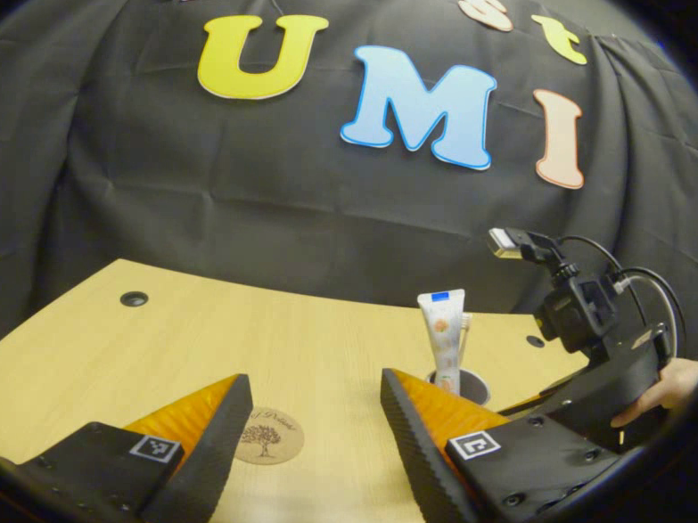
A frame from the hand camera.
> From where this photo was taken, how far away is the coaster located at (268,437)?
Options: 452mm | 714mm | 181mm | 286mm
286mm
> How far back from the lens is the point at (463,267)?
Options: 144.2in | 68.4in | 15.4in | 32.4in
32.4in
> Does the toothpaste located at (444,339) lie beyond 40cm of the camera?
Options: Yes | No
No
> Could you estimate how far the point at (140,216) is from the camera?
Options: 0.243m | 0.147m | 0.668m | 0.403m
0.668m
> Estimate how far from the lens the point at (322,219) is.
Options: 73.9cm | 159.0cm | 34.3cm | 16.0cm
73.9cm
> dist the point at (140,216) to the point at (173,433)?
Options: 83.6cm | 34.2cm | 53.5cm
83.6cm
